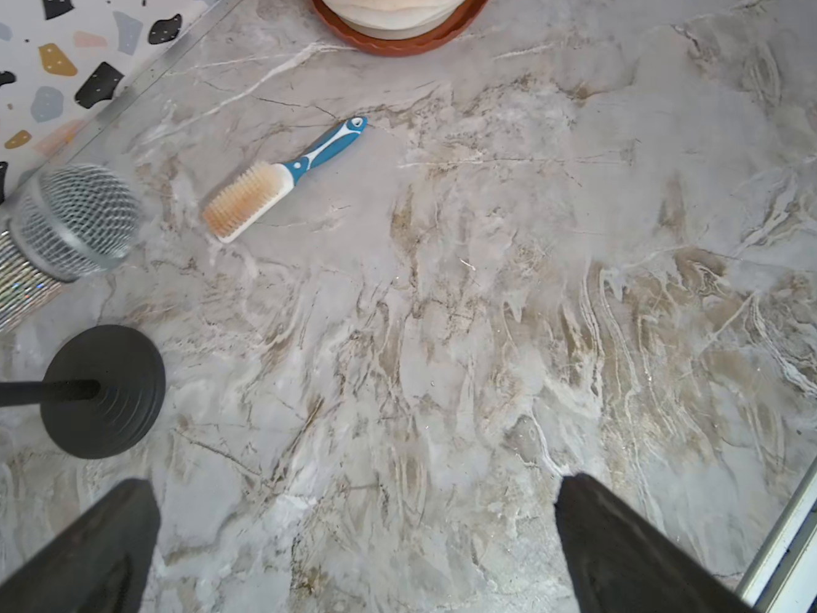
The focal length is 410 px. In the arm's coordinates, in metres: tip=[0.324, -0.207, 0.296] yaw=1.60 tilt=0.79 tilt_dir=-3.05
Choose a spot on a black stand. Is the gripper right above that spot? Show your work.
Black stand: pixel (97, 393)
Going straight down, the gripper lands at: (380, 432)
Error right in the image: about -0.253 m
Error up in the image: about 0.032 m
Image right, in the arm's axes = (cos(yaw), sin(yaw)) = (cos(1.60), sin(1.60)) = (-0.029, 1.000)
Image up, in the arm's axes = (-sin(yaw), cos(yaw)) = (-1.000, -0.029)
Move = error right * image right + error up * image up = -0.253 * (-0.029, 1.000) + 0.032 * (-1.000, -0.029) = (-0.025, -0.254) m
Target = tip + move = (0.324, -0.207) + (-0.025, -0.254) = (0.299, -0.461) m
Distance to move = sqrt((-0.025)^2 + (-0.254)^2) = 0.255 m
Lined up (within 0.02 m)? 0.255 >= 0.02, so no
